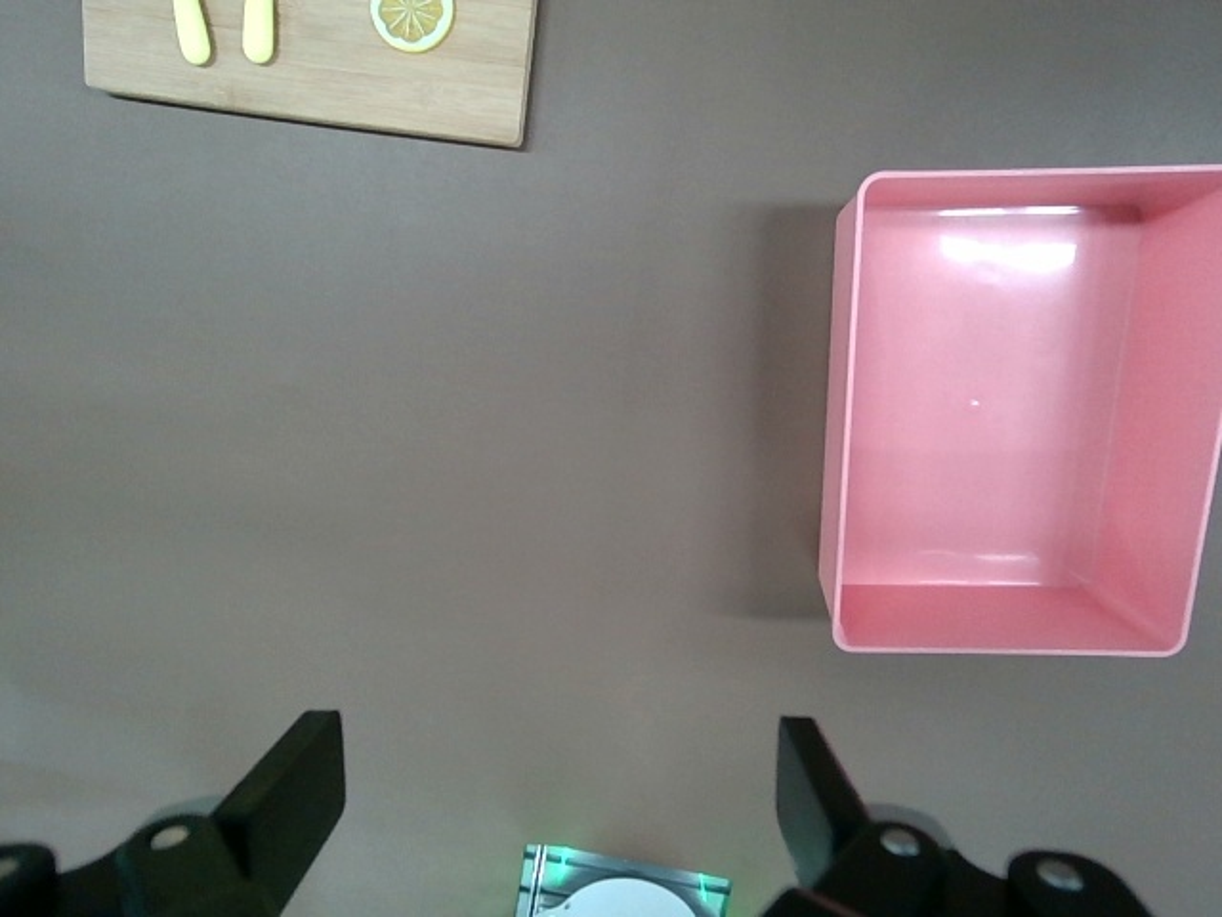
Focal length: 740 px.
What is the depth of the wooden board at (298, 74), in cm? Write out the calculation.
Real size ~ 33.9 cm
Endpoints: (84, 74), (529, 74)
Apparent size = 529 - 84 = 445 px
Depth = focal length * real size / apparent size = 740 * 33.9 / 445 = 56.4 cm
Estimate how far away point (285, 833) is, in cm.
12.3
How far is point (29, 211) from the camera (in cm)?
59.1
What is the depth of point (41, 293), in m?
0.606
